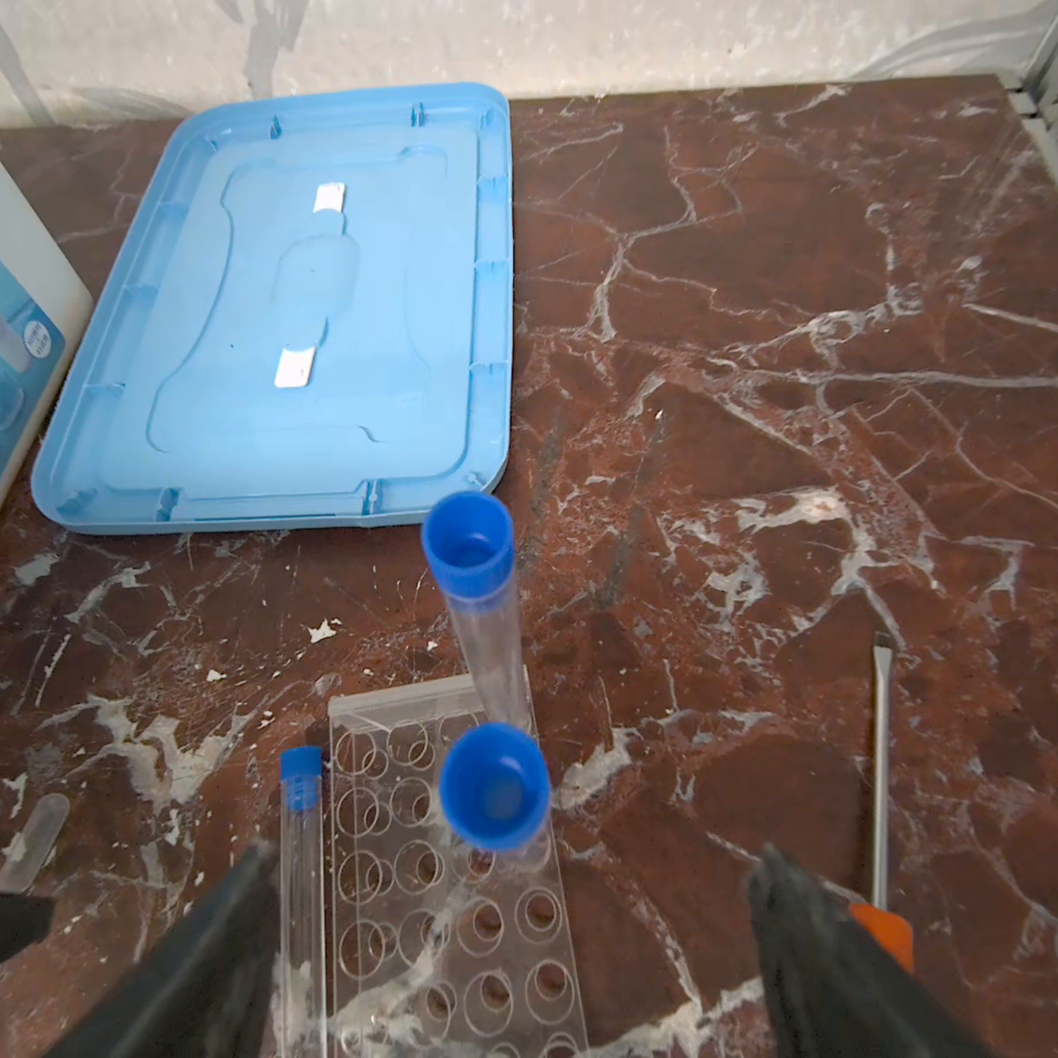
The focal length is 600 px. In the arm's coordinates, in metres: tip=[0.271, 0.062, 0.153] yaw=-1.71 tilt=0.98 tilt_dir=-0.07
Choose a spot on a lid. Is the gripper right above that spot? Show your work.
Lid: at (292, 380)
Going straight down, the gripper lands at: (500, 874)
Offset right in the image ≈ -0.130 m
Offset up in the image ≈ 0.232 m
Image right, in the arm's axes = (cos(yaw), sin(yaw)) = (cos(-1.71), sin(-1.71)) = (-0.139, -0.990)
Image up, in the arm's axes = (-sin(yaw), cos(yaw)) = (0.990, -0.139)
Move = offset right × image right + offset up × image up = -0.130 × (-0.139, -0.990) + 0.232 × (0.990, -0.139) = (0.248, 0.096) m
New position = tip + move = (0.271, 0.062) + (0.248, 0.096) = (0.519, 0.158) m
Length of the move = √(0.248² + 0.096²) = 0.266 m
Lined up (within 0.02 m)? 0.266 ≥ 0.02, so no
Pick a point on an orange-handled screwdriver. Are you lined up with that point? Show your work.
Orange-handled screwdriver: at (897, 927)
Going straight down, the gripper lands at: (500, 874)
Offset right in the image ≈ 0.115 m
Offset up in the image ≈ -0.013 m
Image right, in the arm's axes = (cos(yaw), sin(yaw)) = (cos(-1.71), sin(-1.71)) = (-0.139, -0.990)
Image up, in the arm's axes = (-sin(yaw), cos(yaw)) = (0.990, -0.139)
Move = offset right × image right + offset up × image up = 0.115 × (-0.139, -0.990) + (-0.013) × (0.990, -0.139) = (-0.029, -0.112) m
New position = tip + move = (0.271, 0.062) + (-0.029, -0.112) = (0.242, -0.050) m
Length of the move = √((-0.029)² + (-0.112)²) = 0.116 m
Lined up (within 0.02 m)? 0.116 ≥ 0.02, so no
